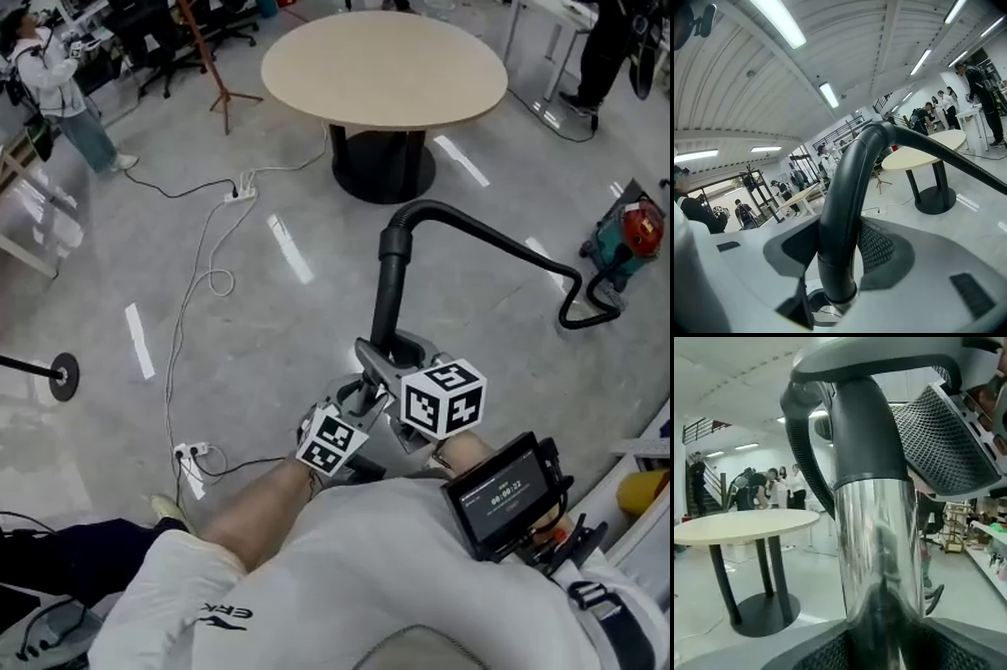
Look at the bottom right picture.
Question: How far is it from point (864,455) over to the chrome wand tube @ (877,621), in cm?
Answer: about 7.9 cm

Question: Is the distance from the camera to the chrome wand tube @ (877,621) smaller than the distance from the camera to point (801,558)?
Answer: yes

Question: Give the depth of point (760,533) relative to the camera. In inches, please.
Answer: about 31.1 in

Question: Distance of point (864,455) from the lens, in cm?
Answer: about 8.3 cm

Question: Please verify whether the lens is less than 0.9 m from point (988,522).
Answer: no

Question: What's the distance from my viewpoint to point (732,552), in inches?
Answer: about 101.2 in

